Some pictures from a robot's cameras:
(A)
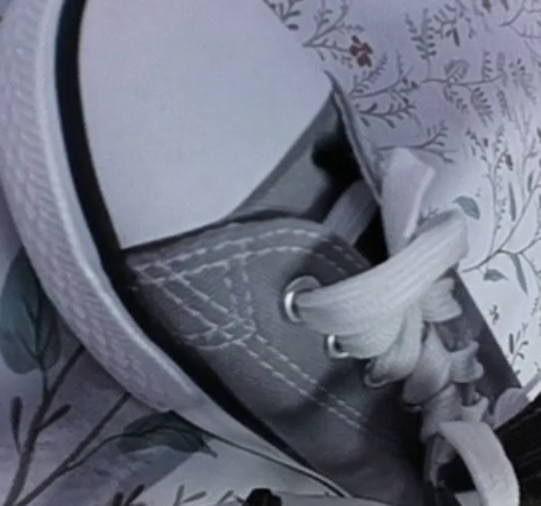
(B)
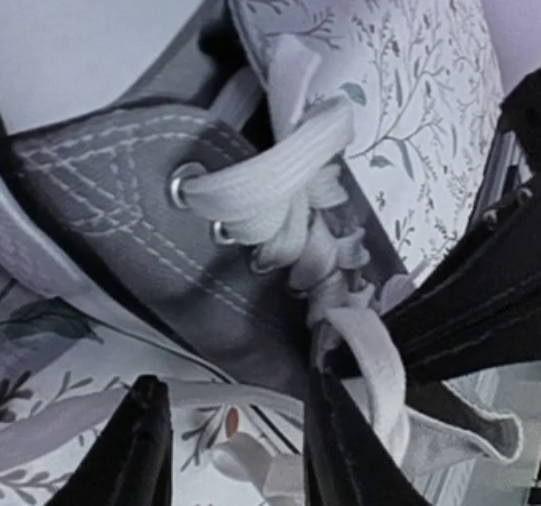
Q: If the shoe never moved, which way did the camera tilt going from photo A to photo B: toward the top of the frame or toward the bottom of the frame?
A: toward the bottom of the frame
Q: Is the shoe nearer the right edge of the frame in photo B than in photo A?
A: no
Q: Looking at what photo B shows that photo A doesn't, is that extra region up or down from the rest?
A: down
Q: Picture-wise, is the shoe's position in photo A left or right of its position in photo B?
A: right
